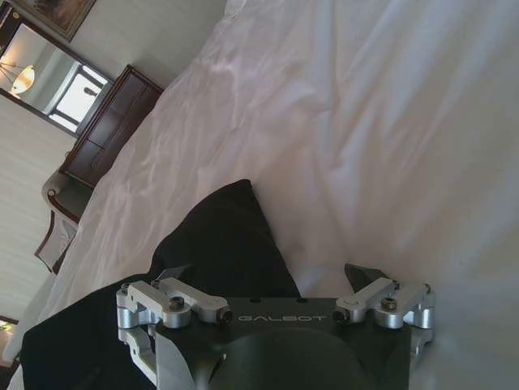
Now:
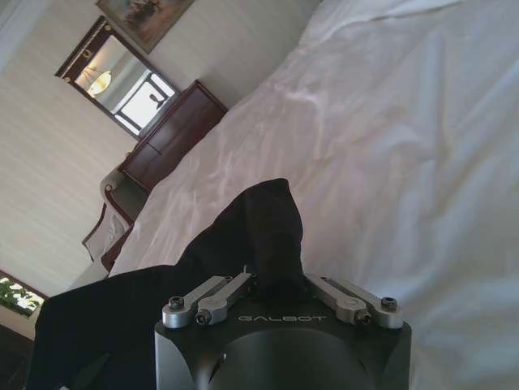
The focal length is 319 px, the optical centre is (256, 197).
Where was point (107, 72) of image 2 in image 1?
[29, 67]
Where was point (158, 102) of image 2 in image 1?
[95, 95]
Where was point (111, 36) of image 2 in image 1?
[22, 25]
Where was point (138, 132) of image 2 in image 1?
[75, 129]
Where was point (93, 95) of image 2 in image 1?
[17, 95]
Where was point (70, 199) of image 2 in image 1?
[12, 211]
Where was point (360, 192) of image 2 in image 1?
[266, 155]
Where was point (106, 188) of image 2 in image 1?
[49, 194]
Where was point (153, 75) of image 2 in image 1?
[84, 66]
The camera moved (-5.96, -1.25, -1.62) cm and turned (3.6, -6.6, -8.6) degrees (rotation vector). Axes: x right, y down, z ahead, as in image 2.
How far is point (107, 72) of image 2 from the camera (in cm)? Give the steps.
Match in image 1: (29, 67)
Lens distortion: small
With the camera's turn undone = (29, 67) rotated by (-3.6, 6.6, 8.6) degrees = (103, 71)
Disparity in x = 103 - 107 = -4 px, too small to triangulate
Estimated depth ≈ 316.9 cm
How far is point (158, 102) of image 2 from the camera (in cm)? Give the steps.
Match in image 1: (95, 95)
Lens distortion: small
With the camera's turn undone = (95, 95) rotated by (-3.6, 6.6, 8.6) degrees = (155, 102)
Disparity in x = 155 - 158 = -3 px, too small to triangulate
Estimated depth ≈ 333.8 cm
